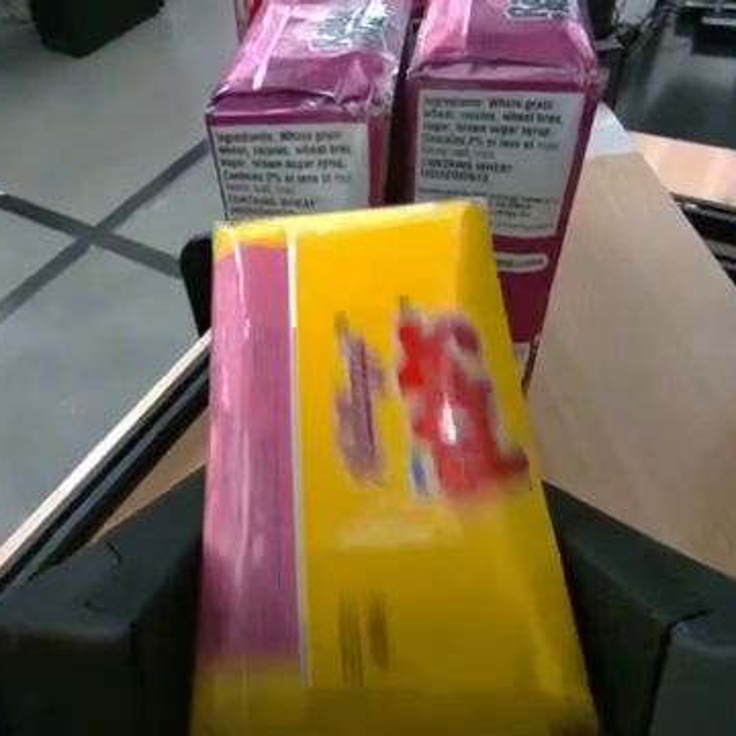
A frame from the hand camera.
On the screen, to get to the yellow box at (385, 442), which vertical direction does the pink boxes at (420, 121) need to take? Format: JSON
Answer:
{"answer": "down"}
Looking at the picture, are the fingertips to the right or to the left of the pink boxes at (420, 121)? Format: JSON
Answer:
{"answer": "left"}
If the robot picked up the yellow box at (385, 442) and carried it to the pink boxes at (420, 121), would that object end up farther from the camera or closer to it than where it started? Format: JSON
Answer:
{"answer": "farther"}
